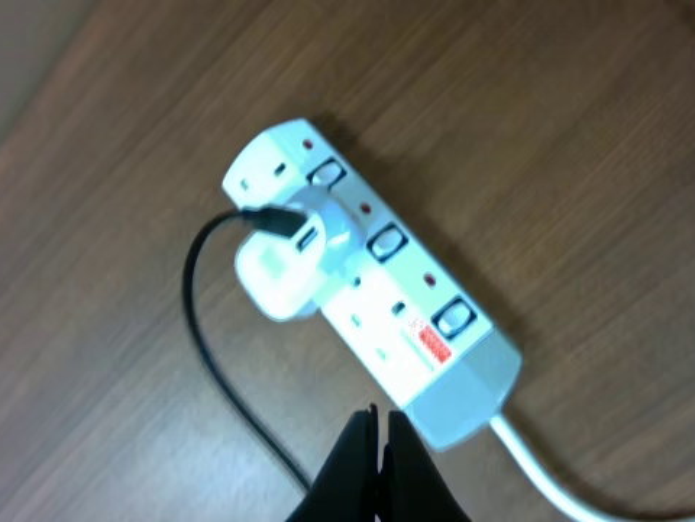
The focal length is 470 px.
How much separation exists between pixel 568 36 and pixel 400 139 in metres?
0.107

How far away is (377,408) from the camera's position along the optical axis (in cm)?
26.8

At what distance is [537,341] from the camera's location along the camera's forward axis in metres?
0.242

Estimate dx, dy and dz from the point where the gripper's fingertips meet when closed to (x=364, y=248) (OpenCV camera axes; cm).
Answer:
(0.3, -4.1, 16.2)

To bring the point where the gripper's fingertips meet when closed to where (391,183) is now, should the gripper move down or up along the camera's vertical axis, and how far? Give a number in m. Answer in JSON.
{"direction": "up", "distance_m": 0.081}

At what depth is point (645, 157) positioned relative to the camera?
22.7cm

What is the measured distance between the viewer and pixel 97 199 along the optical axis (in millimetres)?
369

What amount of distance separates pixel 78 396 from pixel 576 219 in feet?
1.201

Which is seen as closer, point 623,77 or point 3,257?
point 623,77

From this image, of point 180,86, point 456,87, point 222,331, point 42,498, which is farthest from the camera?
point 42,498

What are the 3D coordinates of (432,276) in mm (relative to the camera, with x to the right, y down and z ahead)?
(45, 8, 248)

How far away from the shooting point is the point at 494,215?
25.5 cm

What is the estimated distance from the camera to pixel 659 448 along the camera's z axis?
0.218 metres

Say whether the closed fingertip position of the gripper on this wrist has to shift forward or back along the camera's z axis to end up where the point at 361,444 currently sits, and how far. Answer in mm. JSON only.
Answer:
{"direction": "back", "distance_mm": 20}

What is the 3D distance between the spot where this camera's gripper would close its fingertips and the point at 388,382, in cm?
15.8

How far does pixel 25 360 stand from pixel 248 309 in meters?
0.211

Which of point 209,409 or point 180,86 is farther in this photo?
point 180,86

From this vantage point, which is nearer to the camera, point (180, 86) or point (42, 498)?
point (180, 86)

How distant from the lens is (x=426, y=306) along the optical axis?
0.243 m

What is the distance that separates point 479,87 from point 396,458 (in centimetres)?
24.1

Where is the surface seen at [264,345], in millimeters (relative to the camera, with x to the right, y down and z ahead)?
(-53, 54, 306)

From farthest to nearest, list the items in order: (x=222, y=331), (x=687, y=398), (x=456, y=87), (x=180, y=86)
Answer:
(x=180, y=86) → (x=222, y=331) → (x=456, y=87) → (x=687, y=398)

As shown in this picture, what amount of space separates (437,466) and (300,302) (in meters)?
0.121

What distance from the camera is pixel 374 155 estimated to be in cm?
28.4

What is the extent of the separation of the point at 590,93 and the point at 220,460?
1.027 ft

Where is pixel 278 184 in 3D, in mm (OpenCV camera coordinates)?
(-40, -45, 280)

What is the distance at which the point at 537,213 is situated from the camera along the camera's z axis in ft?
0.807
